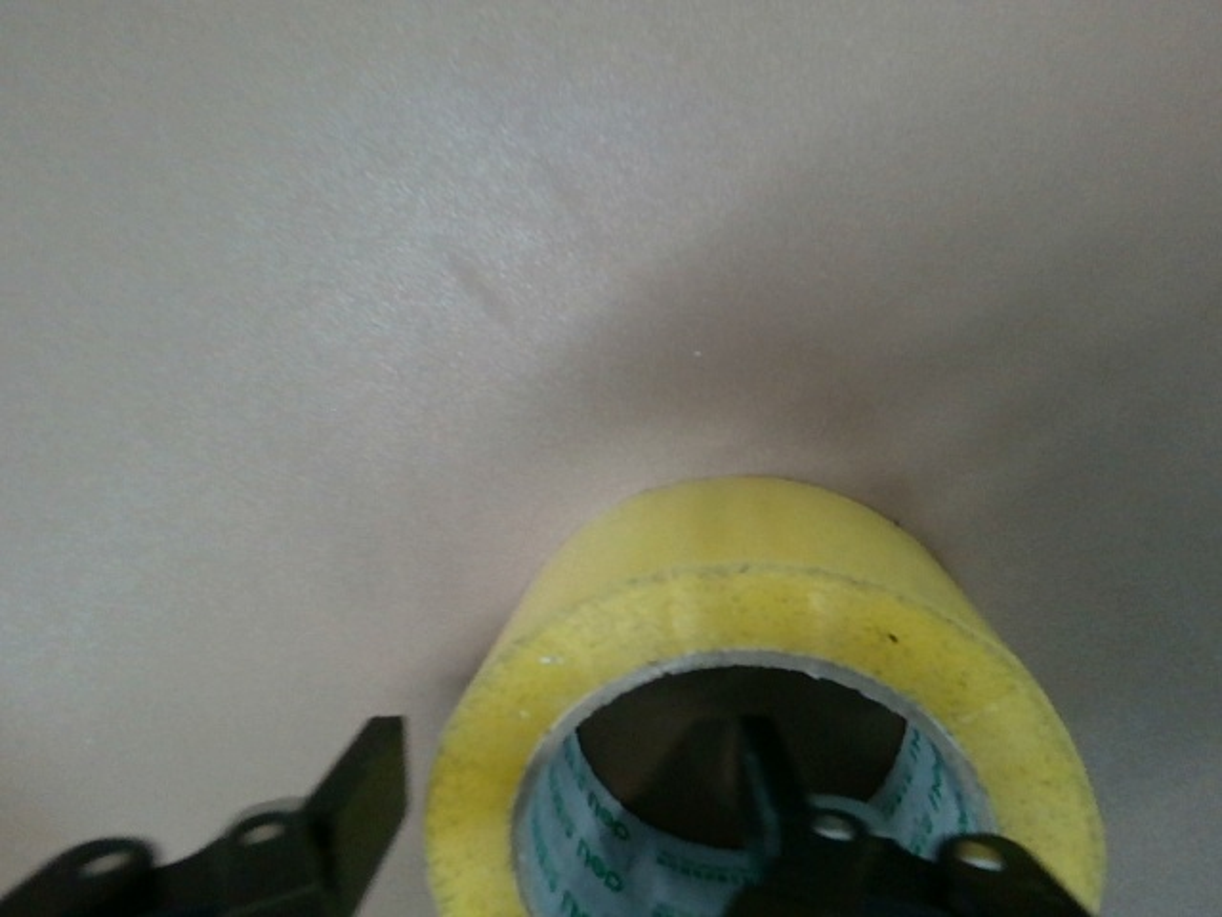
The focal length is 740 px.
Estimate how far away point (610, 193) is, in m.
0.139
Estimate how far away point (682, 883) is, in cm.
16.3
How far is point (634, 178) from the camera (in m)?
0.139
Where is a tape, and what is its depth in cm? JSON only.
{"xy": [736, 583], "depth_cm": 10.8}
